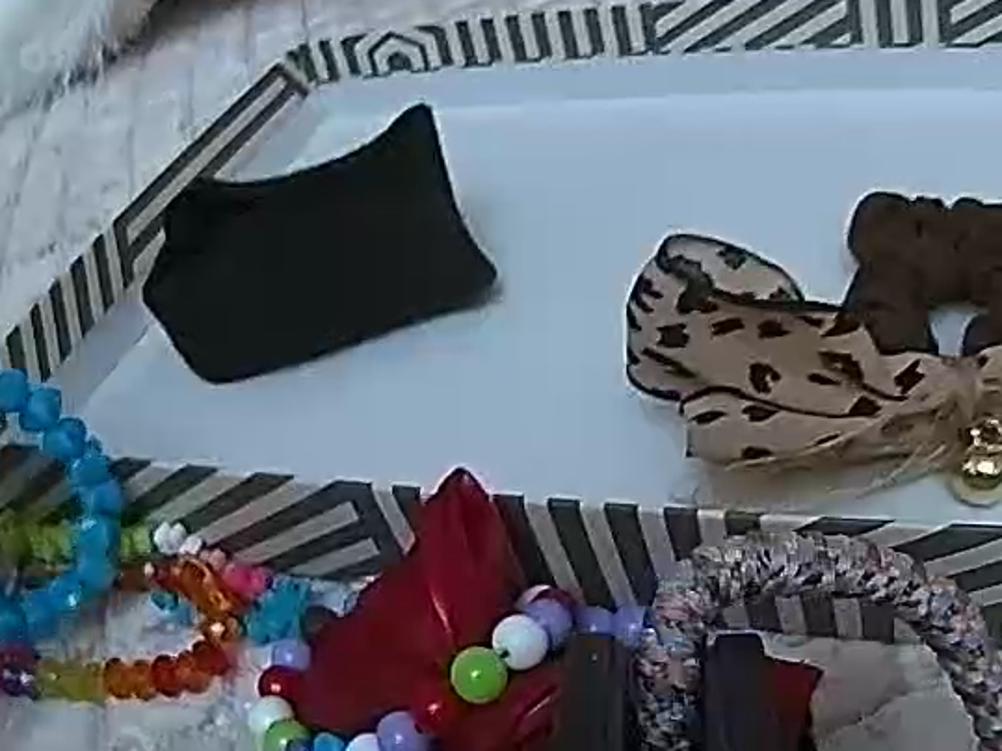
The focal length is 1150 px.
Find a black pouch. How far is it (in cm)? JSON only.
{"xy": [279, 272], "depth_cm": 29.9}
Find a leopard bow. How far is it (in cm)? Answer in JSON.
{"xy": [776, 380], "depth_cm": 22.9}
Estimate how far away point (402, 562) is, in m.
0.214
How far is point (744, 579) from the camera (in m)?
0.123
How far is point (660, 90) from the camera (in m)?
0.392
